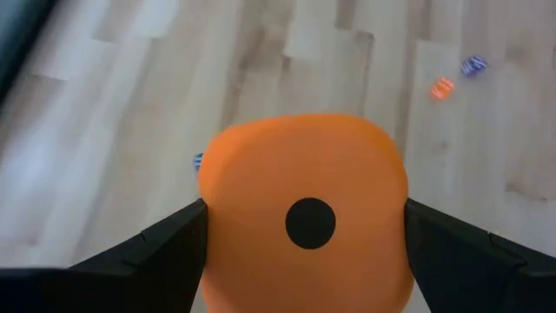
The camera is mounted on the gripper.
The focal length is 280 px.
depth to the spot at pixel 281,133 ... 10cm
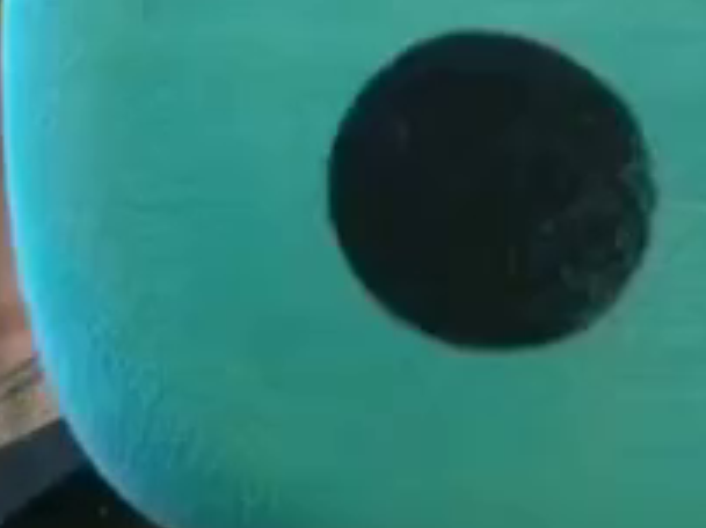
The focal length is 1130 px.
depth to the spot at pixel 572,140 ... 6cm
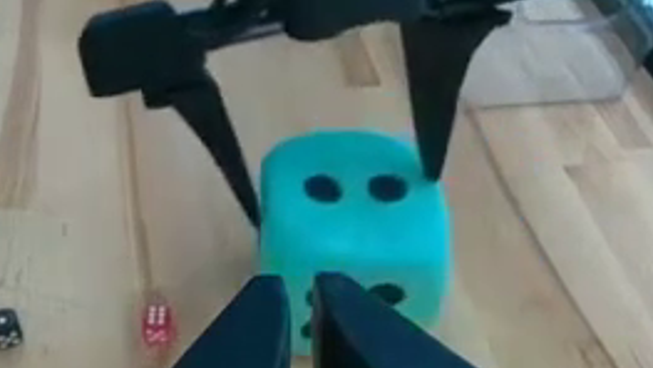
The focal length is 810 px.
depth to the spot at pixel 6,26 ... 54cm
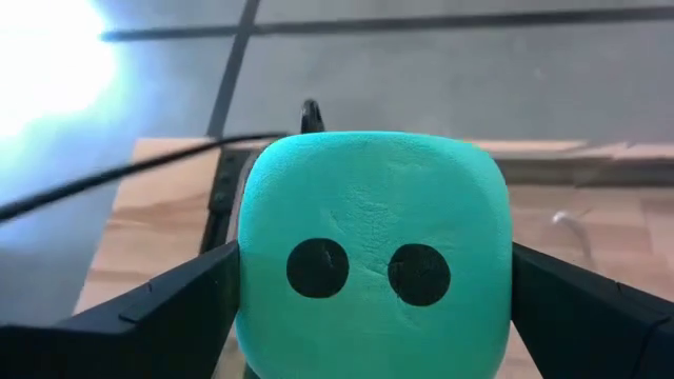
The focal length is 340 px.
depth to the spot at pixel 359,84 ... 137cm
